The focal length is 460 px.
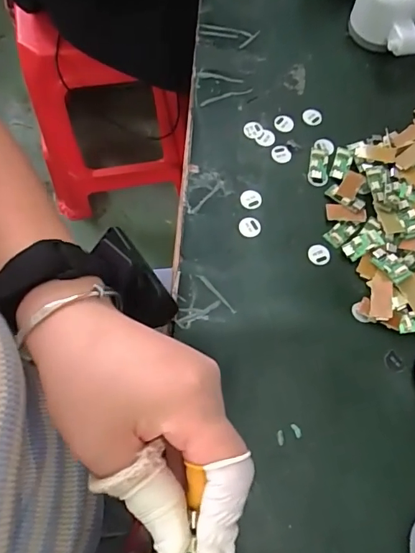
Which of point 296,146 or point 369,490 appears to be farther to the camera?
point 296,146

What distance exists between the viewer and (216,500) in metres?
0.19

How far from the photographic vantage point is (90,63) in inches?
31.91

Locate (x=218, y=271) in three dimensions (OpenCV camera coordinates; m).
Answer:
(0.008, -0.004, 0.342)

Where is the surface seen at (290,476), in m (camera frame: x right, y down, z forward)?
(0.054, 0.129, 0.299)

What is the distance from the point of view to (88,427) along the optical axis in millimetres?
209

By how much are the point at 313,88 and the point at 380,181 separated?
0.12 metres

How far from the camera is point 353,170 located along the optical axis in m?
0.38

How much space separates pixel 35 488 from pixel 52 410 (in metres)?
0.08

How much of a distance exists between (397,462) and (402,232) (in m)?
0.17

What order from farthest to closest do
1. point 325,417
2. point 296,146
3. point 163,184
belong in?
1. point 163,184
2. point 296,146
3. point 325,417

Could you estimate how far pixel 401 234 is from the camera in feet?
1.18

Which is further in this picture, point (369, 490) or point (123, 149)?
point (123, 149)

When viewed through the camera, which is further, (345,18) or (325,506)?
(345,18)

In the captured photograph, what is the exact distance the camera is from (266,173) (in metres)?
0.39

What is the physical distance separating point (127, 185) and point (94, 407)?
96.6 centimetres

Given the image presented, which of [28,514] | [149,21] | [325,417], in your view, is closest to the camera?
[28,514]

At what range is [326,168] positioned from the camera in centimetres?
38.5

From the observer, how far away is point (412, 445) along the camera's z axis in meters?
0.30

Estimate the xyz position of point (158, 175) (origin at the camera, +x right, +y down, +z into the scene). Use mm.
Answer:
(-115, -243, 1110)

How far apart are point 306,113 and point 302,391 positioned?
0.24 metres

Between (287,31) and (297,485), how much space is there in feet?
1.35

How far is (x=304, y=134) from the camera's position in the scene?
0.40m
